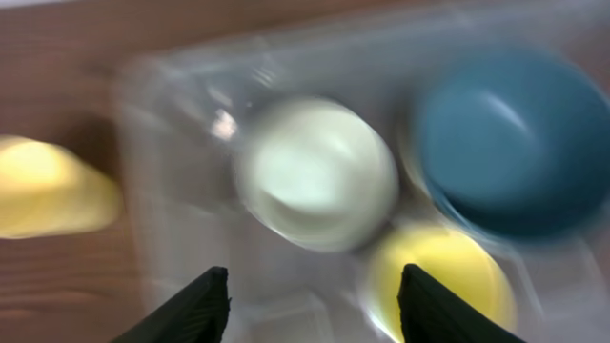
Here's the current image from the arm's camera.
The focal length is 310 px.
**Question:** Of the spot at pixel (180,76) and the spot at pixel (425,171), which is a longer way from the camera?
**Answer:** the spot at pixel (180,76)

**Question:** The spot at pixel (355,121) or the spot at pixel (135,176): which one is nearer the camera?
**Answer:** the spot at pixel (355,121)

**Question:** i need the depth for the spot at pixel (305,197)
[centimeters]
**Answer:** roughly 30 centimetres

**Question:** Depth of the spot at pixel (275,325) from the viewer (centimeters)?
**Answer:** roughly 29 centimetres

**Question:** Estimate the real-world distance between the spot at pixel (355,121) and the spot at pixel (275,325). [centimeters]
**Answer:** roughly 21 centimetres

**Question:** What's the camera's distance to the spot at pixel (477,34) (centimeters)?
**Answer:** roughly 38 centimetres

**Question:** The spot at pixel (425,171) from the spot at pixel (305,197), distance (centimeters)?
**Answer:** roughly 11 centimetres

